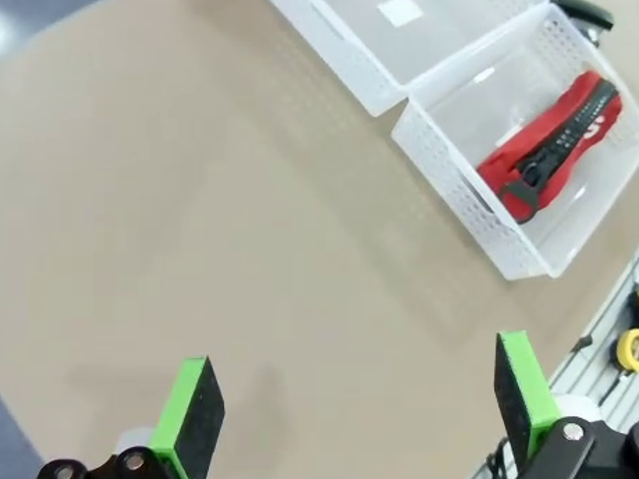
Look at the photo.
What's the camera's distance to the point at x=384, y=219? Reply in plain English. The camera is 0.471m from the point at x=384, y=219.
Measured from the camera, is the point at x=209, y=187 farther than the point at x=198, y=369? Yes.
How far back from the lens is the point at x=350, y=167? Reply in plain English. I'd estimate 0.477m.
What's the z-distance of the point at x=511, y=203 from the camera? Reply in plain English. 0.449m or so.
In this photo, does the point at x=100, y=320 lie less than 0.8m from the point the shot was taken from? Yes.
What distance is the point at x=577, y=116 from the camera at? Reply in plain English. The camera is 0.440m from the point at x=577, y=116.
